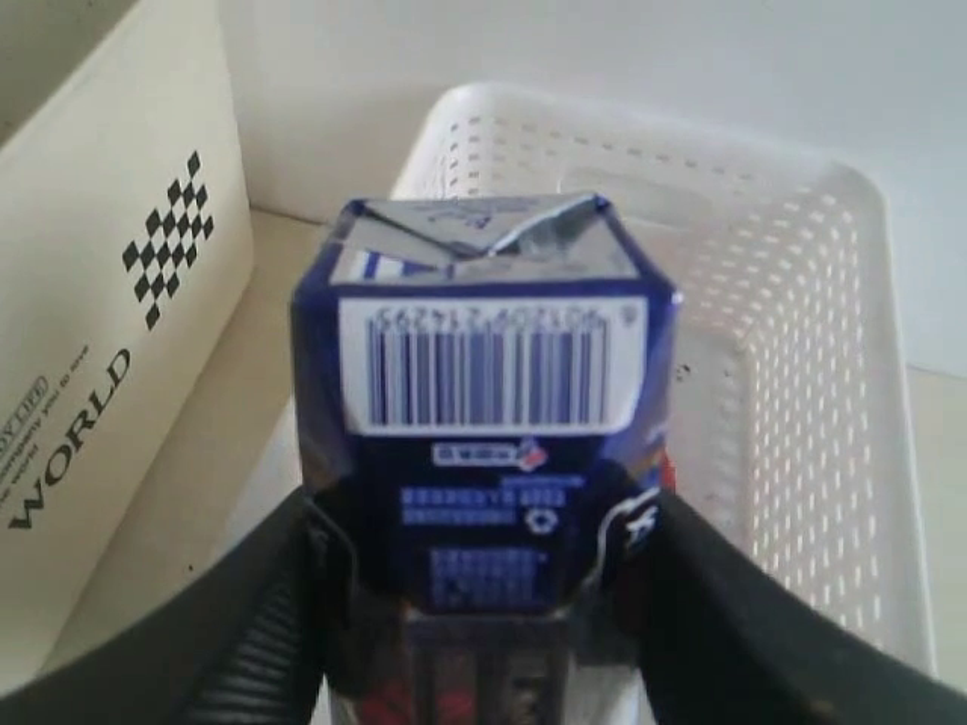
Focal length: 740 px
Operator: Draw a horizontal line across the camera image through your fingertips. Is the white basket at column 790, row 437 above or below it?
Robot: above
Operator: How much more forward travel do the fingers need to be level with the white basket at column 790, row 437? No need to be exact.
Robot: 4 in
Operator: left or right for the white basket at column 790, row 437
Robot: right
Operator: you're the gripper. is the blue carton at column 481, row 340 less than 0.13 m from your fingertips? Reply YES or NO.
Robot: YES
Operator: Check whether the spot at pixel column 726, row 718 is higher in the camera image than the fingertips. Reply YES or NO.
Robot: NO
